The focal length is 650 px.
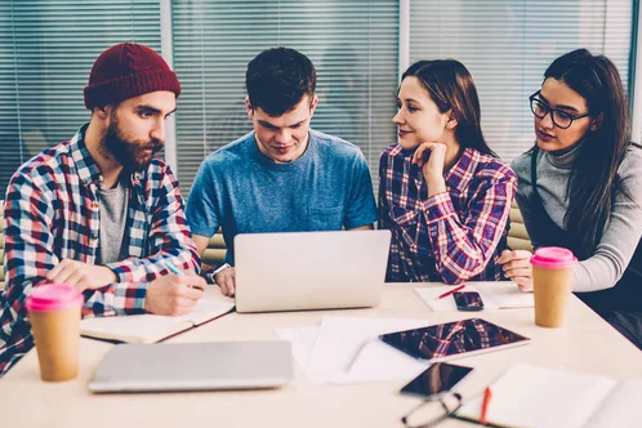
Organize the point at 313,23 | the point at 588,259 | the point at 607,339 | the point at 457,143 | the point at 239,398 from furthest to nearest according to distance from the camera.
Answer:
1. the point at 313,23
2. the point at 457,143
3. the point at 588,259
4. the point at 607,339
5. the point at 239,398

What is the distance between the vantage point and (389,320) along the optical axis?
1.39 m

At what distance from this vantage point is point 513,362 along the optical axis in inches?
45.3

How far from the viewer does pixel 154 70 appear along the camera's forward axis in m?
1.73

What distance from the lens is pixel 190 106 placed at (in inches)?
130

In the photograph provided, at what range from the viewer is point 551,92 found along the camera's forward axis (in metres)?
1.97

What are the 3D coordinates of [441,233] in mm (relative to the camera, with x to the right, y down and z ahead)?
(332, 55, 1786)

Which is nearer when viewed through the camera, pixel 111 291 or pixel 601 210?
pixel 111 291

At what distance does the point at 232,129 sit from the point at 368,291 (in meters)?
2.03

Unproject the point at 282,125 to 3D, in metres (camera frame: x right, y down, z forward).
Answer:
(-0.11, -0.27, 1.97)

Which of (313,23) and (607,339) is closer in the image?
(607,339)

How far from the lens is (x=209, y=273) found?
5.98 feet

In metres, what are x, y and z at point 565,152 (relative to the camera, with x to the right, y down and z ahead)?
(0.76, -0.19, 2.01)

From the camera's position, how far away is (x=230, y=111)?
3.31 m

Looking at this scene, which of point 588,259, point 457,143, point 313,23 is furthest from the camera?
point 313,23

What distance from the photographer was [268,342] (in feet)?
3.92

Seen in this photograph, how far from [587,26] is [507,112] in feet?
1.87

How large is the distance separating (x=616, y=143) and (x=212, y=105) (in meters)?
2.03

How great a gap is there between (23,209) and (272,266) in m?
0.64

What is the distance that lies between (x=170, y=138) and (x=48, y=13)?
85 centimetres

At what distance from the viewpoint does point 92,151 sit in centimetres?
174

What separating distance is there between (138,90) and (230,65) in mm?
1620
